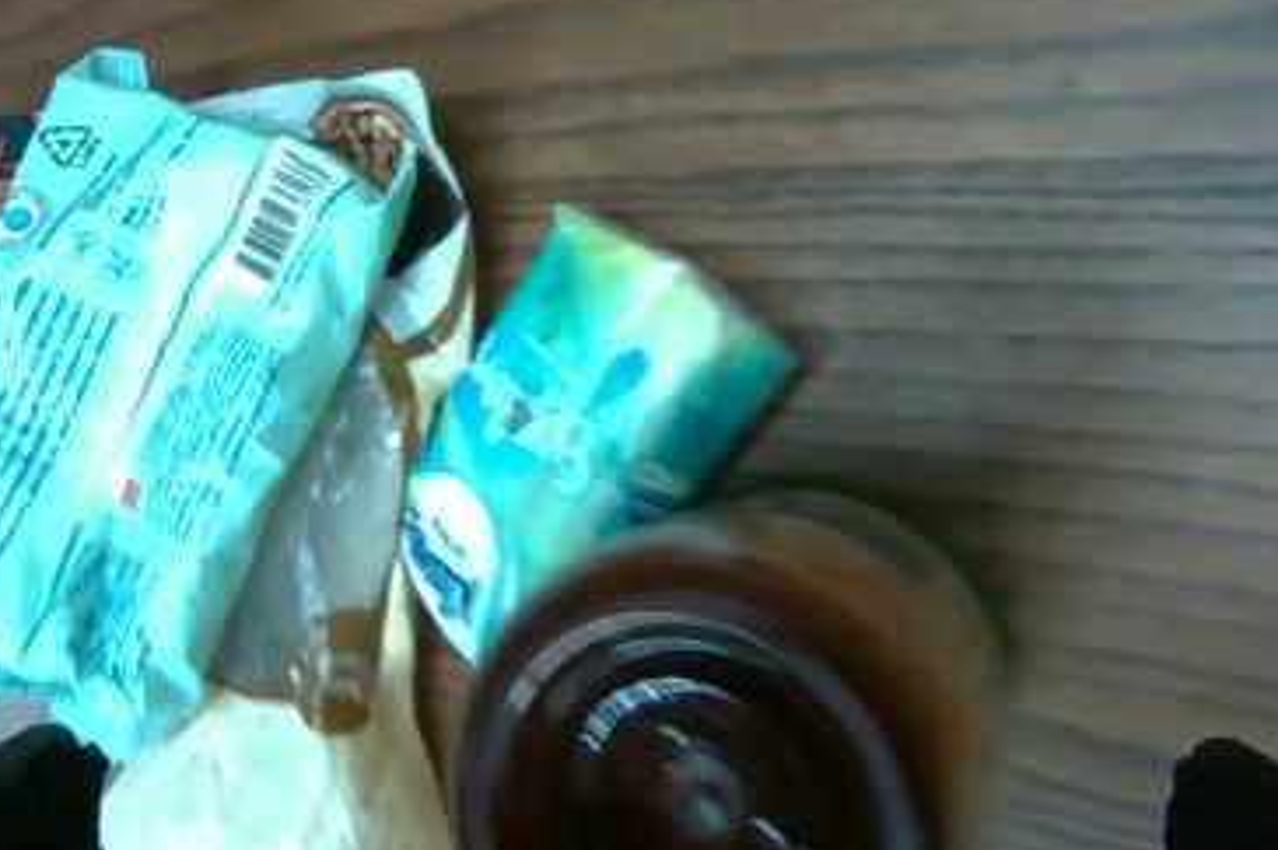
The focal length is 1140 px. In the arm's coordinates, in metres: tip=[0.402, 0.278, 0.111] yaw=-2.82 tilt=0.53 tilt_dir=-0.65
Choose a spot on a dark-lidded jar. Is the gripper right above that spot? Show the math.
Dark-lidded jar: at (691, 767)
Where the gripper would land: (756, 689)
Error right in the picture ≈ -0.008 m
Error up in the picture ≈ -0.010 m
Picture right, in the arm's axes = (cos(yaw), sin(yaw)) = (cos(-2.82), sin(-2.82)) = (-0.949, -0.316)
Picture up, in the arm's axes = (-sin(yaw), cos(yaw)) = (0.316, -0.949)
Move = error right · picture right + error up · picture up = -0.008 · (-0.949, -0.316) + (-0.010) · (0.316, -0.949) = (0.004, 0.012) m
Goal = tip + move = (0.402, 0.278) + (0.004, 0.012) = (0.406, 0.290) m
Length of the move = √(0.004² + 0.012²) = 0.013 m
Lined up (within 0.02 m)? 0.013 < 0.02, so yes
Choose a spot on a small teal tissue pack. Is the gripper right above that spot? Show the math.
Small teal tissue pack: at (586, 418)
Where the gripper would land: (756, 689)
Error right in the picture ≈ -0.040 m
Error up in the picture ≈ 0.028 m
Picture right, in the arm's axes = (cos(yaw), sin(yaw)) = (cos(-2.82), sin(-2.82)) = (-0.949, -0.316)
Picture up, in the arm's axes = (-sin(yaw), cos(yaw)) = (0.316, -0.949)
Move = error right · picture right + error up · picture up = -0.040 · (-0.949, -0.316) + 0.028 · (0.316, -0.949) = (0.047, -0.014) m
Goal = tip + move = (0.402, 0.278) + (0.047, -0.014) = (0.449, 0.264) m
Length of the move = √(0.047² + (-0.014)²) = 0.049 m
Lined up (within 0.02 m)? 0.049 ≥ 0.02, so no
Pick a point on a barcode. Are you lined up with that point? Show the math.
Barcode: at (285, 215)
Where the gripper would land: (756, 689)
Error right in the picture ≈ -0.100 m
Error up in the picture ≈ 0.064 m
Picture right, in the arm's axes = (cos(yaw), sin(yaw)) = (cos(-2.82), sin(-2.82)) = (-0.949, -0.316)
Picture up, in the arm's axes = (-sin(yaw), cos(yaw)) = (0.316, -0.949)
Move = error right · picture right + error up · picture up = -0.100 · (-0.949, -0.316) + 0.064 · (0.316, -0.949) = (0.115, -0.029) m
Goal = tip + move = (0.402, 0.278) + (0.115, -0.029) = (0.517, 0.249) m
Length of the move = √(0.115² + (-0.029)²) = 0.119 m
Lined up (within 0.02 m)? 0.119 ≥ 0.02, so no
